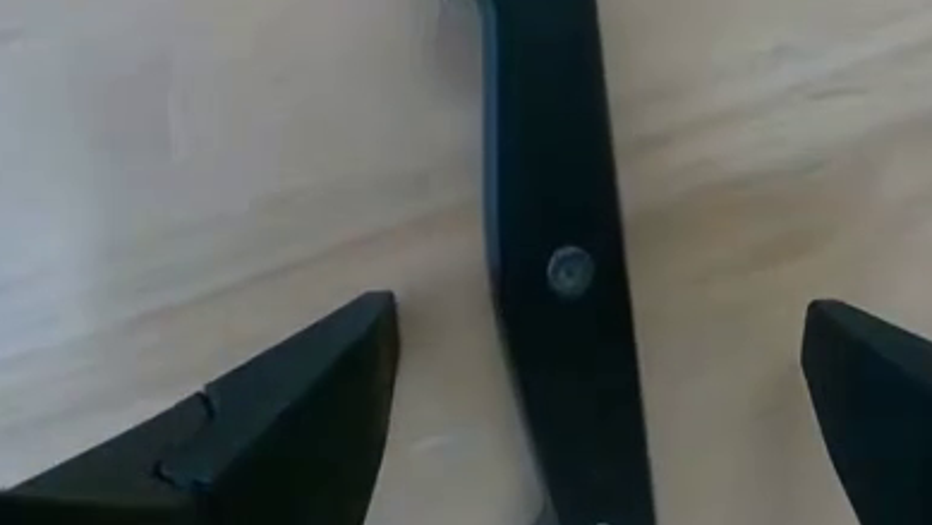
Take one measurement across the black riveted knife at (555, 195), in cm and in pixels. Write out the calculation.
Real size ≈ 1.6 cm
Endpoints: (481, 205), (617, 188)
Size in the image = √((617 - 481)² + (205 - 188)²) = 137 px
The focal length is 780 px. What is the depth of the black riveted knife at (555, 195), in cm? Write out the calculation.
Depth = focal length × real size / size in the image = 780 × 1.6 / 137 = 9.1 cm
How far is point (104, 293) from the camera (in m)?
0.099
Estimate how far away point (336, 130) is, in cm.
9.8
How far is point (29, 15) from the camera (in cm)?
9.1
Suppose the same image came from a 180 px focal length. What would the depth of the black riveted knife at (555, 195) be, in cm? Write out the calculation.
Depth = focal length × real size / size in the image = 180 × 1.6 / 137 = 2.1 cm
